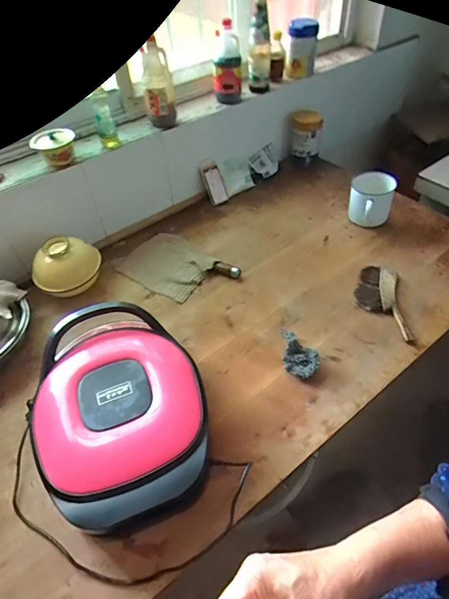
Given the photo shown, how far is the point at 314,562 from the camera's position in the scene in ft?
1.084

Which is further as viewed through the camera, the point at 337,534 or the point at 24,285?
the point at 337,534

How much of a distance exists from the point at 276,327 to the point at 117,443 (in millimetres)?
497

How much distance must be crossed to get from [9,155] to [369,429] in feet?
5.558

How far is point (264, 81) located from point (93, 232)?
2.735ft

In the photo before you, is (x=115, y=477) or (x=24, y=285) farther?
(x=24, y=285)

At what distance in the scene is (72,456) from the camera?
68.0 centimetres

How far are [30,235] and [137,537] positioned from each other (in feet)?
2.786

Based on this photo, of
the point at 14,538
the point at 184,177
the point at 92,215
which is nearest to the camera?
the point at 14,538

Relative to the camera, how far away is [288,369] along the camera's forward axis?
2.964ft

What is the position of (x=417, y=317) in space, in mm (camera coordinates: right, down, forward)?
(501, 48, 1011)

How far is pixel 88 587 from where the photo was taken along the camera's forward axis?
2.170 ft

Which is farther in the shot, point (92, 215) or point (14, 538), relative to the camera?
point (92, 215)

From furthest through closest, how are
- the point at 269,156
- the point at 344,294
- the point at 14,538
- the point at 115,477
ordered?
1. the point at 269,156
2. the point at 344,294
3. the point at 14,538
4. the point at 115,477

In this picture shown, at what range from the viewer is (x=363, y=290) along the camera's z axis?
1.065m

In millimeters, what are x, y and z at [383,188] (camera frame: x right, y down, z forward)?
(506, -354, 1245)

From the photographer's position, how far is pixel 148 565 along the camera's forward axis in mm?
685

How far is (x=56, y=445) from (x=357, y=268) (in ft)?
2.868

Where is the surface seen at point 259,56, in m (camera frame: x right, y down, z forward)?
(0.122, -0.854, 1.373)

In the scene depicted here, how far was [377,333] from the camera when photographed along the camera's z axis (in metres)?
0.965

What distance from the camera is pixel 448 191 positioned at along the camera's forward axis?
5.435 ft

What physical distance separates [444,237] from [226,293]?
2.357ft

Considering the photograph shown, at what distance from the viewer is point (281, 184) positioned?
4.904 ft
